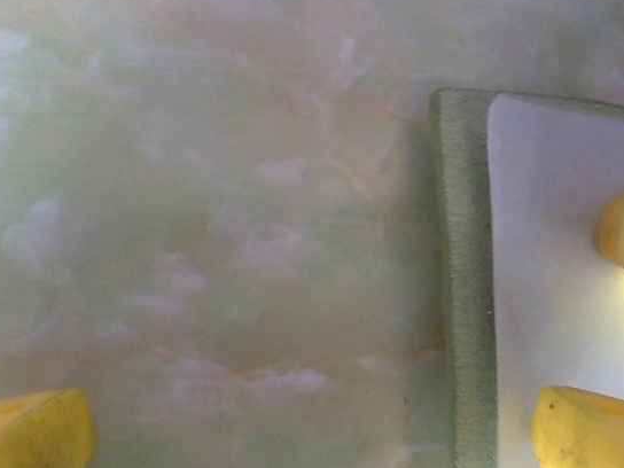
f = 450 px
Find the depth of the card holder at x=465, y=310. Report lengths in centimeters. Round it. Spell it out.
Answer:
Ten centimetres.
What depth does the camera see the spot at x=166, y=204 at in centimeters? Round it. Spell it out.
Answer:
Ten centimetres.
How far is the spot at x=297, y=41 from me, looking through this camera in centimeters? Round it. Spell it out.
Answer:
Eleven centimetres.
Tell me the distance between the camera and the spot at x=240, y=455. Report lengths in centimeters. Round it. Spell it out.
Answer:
Ten centimetres.
